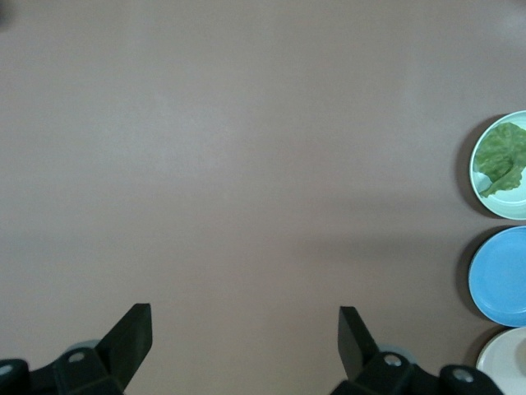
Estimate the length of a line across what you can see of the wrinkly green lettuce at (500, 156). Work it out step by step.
Actual size ~ 11.8 cm
Edges: (500, 125), (500, 189)
Size in the image = 189 - 125 = 64 px
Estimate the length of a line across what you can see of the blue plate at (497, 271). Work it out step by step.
Actual size ~ 17.3 cm
Edges: (497, 234), (497, 322)
Size in the image = 322 - 234 = 88 px
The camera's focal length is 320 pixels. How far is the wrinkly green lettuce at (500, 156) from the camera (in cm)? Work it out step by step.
Distance from the camera = focal length * actual size / size in the image = 320 * 11.8 / 64 = 59.0 cm
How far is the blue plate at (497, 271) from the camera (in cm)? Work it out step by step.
Distance from the camera = focal length * actual size / size in the image = 320 * 17.3 / 88 = 62.9 cm
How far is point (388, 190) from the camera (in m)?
0.607
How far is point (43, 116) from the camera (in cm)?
60.5
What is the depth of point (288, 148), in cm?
60.3
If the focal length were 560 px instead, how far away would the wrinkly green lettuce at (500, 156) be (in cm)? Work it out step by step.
Distance from the camera = focal length * actual size / size in the image = 560 * 11.8 / 64 = 103.2 cm
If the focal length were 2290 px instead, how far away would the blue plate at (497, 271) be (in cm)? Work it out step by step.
Distance from the camera = focal length * actual size / size in the image = 2290 * 17.3 / 88 = 450.2 cm
